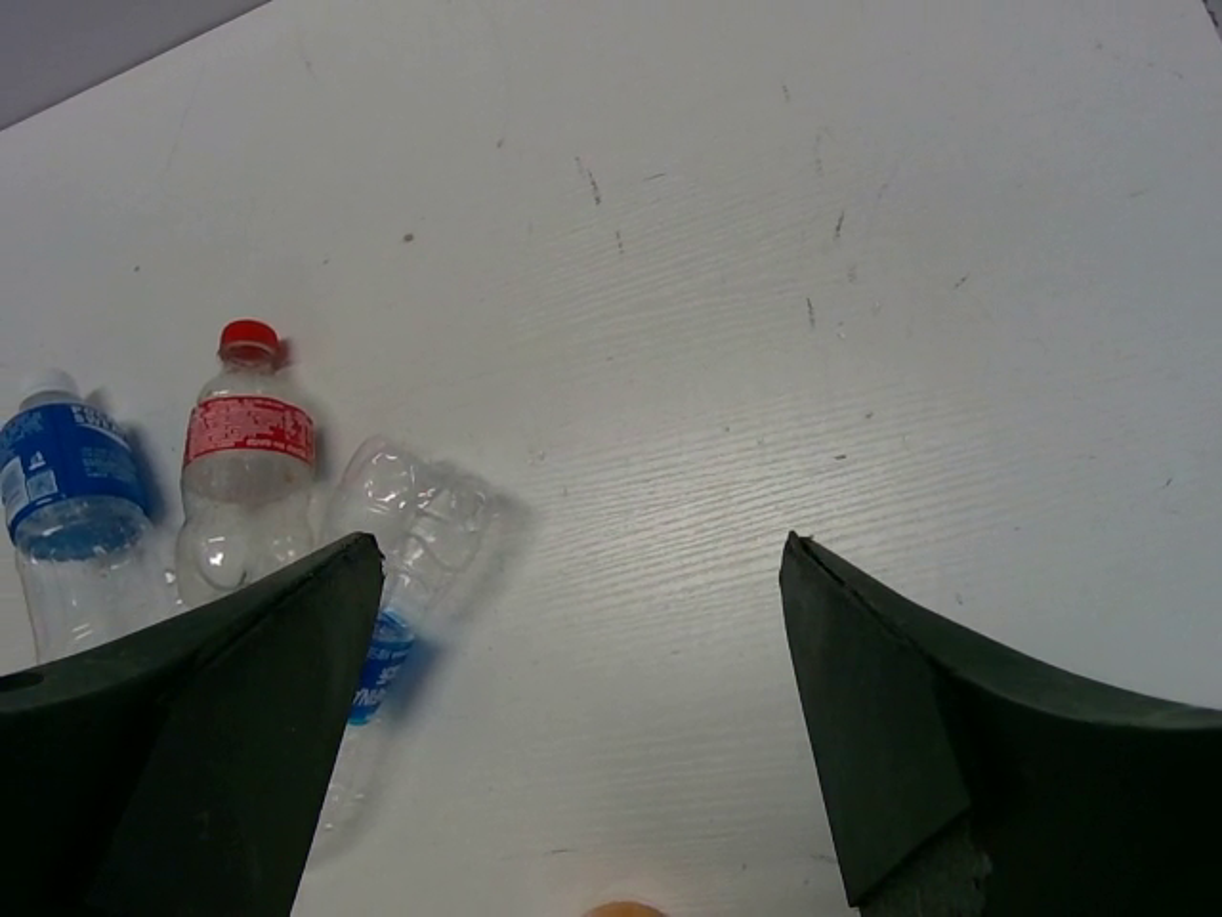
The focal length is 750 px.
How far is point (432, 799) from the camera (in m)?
0.35
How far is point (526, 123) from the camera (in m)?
0.41
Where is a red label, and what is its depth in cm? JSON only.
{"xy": [239, 421], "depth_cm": 36.7}
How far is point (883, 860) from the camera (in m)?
0.10
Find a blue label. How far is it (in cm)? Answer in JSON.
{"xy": [392, 640], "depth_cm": 33.3}
